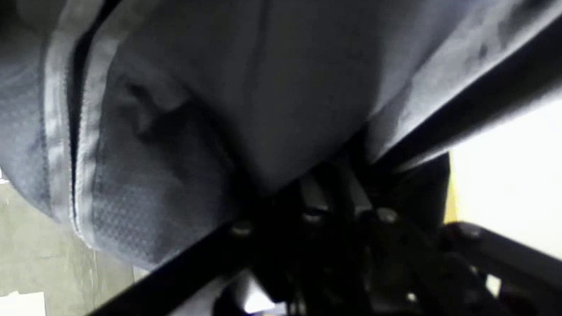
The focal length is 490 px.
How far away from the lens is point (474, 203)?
224.3 cm

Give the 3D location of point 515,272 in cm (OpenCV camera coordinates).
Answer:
(5.1, 2.5, 11.5)

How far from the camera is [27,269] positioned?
5.331 ft

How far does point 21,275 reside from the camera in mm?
1624

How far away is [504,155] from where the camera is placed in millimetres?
2246

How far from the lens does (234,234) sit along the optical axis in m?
0.121

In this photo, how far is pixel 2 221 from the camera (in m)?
1.611

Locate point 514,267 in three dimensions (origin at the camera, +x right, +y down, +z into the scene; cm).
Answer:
(5.1, 2.4, 11.5)

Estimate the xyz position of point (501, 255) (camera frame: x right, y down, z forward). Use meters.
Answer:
(0.050, 0.022, 0.119)

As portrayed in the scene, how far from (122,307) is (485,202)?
2343 millimetres

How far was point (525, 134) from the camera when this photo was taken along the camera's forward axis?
2.249 metres

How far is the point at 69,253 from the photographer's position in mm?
1637

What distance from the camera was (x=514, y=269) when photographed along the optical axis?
0.115m
